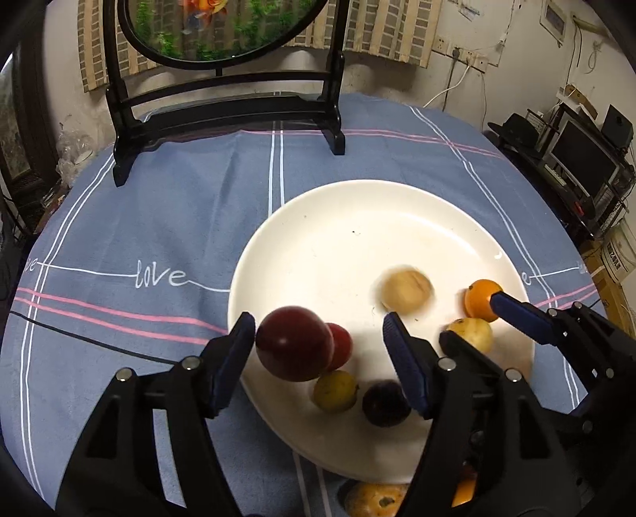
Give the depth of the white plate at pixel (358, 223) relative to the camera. The range from the camera to the white plate at pixel (358, 223) is 9.1 inches.
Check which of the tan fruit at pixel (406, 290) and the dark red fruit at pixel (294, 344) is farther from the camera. Measured from the camera, the farther of the tan fruit at pixel (406, 290) and the dark red fruit at pixel (294, 344) is the tan fruit.
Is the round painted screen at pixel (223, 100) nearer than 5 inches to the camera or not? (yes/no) No.
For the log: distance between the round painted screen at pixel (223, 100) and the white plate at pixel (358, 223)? The Euclidean distance from the round painted screen at pixel (223, 100) to the white plate at pixel (358, 223) measures 11.3 inches.
